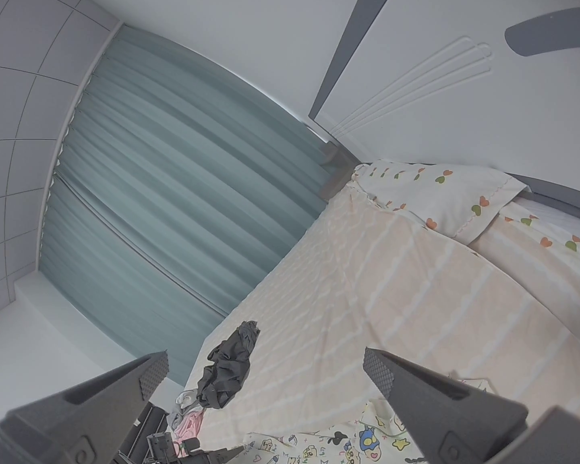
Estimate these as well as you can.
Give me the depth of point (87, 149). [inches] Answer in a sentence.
Relative to the camera, point (87, 149) sits at a depth of 54.2 in.

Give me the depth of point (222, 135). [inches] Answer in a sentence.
Relative to the camera, point (222, 135) sits at a depth of 58.5 in.

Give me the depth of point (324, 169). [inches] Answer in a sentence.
Relative to the camera, point (324, 169) sits at a depth of 62.4 in.

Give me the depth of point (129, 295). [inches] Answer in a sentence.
Relative to the camera, point (129, 295) sits at a depth of 70.0 in.

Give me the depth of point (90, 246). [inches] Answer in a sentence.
Relative to the camera, point (90, 246) sits at a depth of 63.6 in.

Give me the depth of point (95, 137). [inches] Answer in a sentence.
Relative to the camera, point (95, 137) sits at a depth of 53.5 in.

